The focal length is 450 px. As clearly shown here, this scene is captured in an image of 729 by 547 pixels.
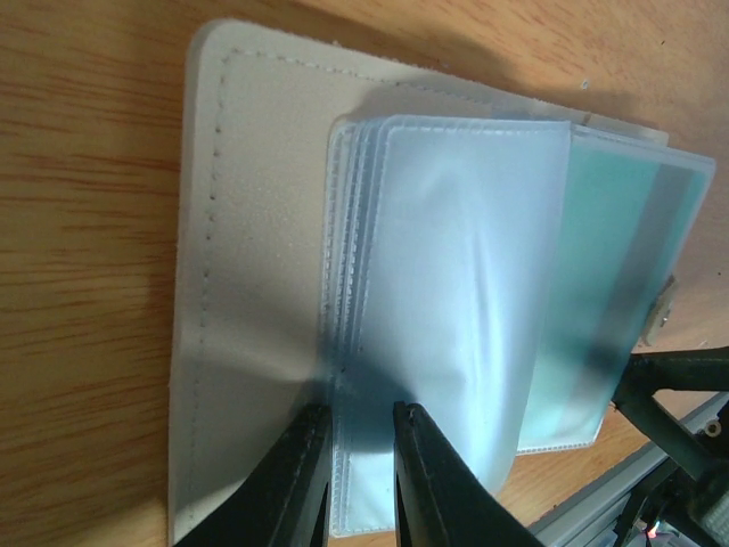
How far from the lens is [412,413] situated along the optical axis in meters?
0.09

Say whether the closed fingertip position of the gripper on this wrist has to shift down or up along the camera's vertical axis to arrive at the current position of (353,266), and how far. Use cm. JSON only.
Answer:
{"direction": "up", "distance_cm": 3.5}

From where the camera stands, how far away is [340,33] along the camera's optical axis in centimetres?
7.0

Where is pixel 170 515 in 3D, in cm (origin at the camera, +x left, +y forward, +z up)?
(3.7, 8.5, -4.7)

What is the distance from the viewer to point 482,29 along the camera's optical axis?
87 millimetres

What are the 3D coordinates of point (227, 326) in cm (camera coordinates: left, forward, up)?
(2.3, 7.6, -1.0)

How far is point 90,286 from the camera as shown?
0.205ft

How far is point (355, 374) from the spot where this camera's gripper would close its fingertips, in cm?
1.3

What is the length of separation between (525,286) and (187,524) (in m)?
0.09

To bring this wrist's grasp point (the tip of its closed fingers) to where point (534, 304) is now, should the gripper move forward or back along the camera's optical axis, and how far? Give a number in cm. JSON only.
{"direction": "forward", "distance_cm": 2.4}

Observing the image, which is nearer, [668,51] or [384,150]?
[384,150]

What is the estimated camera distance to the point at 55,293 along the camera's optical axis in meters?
0.06

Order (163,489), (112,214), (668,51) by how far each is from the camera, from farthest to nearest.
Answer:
(668,51) → (163,489) → (112,214)

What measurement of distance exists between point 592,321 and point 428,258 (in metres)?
0.08

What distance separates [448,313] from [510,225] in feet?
0.08

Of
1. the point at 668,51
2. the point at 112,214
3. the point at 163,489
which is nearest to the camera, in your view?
the point at 112,214

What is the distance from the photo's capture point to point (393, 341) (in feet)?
0.31

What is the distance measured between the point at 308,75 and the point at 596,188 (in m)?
0.09

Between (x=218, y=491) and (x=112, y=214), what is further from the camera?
(x=218, y=491)

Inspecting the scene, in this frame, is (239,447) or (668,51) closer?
(239,447)

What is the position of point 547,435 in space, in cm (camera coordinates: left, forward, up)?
(-6.2, 14.6, -5.5)

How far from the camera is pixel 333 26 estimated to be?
6.9 centimetres

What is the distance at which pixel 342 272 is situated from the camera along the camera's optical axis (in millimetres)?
83

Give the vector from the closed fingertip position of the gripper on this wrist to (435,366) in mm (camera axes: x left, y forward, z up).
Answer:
(-17, 8, 12)

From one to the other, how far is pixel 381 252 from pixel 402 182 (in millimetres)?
13

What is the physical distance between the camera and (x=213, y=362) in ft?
0.25

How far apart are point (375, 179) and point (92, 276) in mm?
46
